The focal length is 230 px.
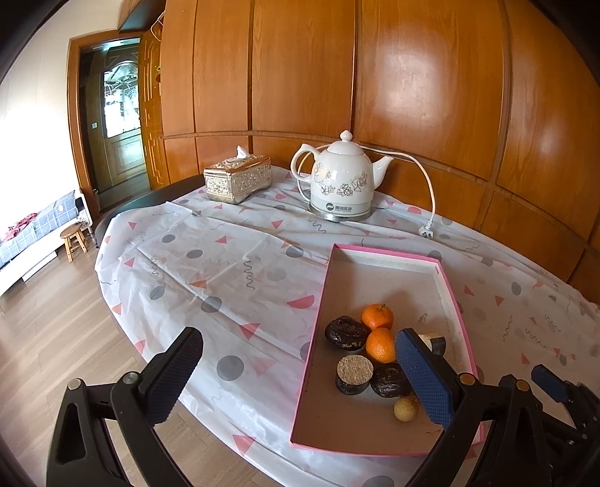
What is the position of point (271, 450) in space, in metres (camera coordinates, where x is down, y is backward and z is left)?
(0.183, -0.166, 0.025)

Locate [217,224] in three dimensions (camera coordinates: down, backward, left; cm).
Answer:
(-8.0, -48.2, 17.8)

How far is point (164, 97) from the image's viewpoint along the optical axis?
0.86 meters

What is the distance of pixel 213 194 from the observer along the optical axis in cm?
58.9

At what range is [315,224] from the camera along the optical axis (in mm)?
465

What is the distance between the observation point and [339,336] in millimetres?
222

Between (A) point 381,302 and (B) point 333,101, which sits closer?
(A) point 381,302

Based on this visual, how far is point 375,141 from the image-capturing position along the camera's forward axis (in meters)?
0.51

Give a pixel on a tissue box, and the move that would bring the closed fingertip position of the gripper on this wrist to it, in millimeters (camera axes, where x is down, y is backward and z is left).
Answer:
[238, 180], offset (-241, -420, 151)

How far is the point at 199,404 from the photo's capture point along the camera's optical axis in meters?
0.20

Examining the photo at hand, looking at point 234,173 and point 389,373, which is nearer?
point 389,373

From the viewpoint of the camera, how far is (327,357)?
23.5 cm

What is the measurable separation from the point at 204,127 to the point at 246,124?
10.39 inches

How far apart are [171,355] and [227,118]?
2.969ft

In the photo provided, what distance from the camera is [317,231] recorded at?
0.45 metres

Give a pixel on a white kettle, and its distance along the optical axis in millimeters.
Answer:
(339, 184), 454 millimeters

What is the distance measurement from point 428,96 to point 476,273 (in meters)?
0.41

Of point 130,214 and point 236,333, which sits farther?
point 130,214

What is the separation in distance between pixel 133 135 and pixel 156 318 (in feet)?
13.87
